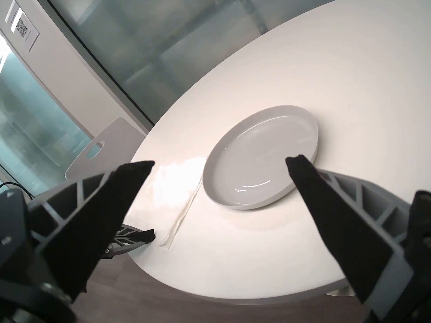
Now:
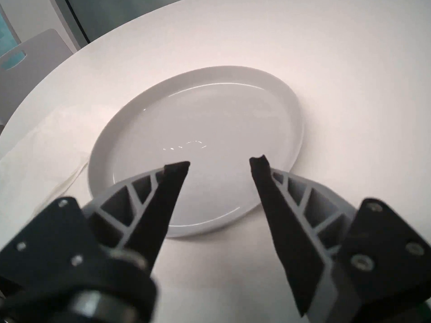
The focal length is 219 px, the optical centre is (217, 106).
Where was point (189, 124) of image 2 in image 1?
[251, 151]
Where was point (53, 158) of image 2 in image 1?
[170, 198]
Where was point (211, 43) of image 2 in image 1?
[249, 95]
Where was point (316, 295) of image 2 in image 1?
on the gripper
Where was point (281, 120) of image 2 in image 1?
[305, 132]
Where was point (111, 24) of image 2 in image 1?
[164, 100]
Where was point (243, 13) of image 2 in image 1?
[265, 65]
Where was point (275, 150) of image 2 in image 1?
[305, 149]
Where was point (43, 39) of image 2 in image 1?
[114, 127]
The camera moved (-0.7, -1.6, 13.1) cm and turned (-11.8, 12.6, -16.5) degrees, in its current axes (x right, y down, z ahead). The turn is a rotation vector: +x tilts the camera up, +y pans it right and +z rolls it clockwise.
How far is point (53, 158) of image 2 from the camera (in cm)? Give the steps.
Match in image 1: (170, 198)
Lens distortion: too large to triangulate
Estimated depth ≈ 22.6 cm
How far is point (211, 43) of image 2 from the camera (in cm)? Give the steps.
Match in image 1: (249, 95)
Lens distortion: small
With the camera's turn undone = (249, 95) rotated by (11.8, -12.6, 16.5) degrees = (210, 52)
Disparity in y = 52 - 43 = 9 px, too small to triangulate
Estimated depth ≈ 36.7 cm
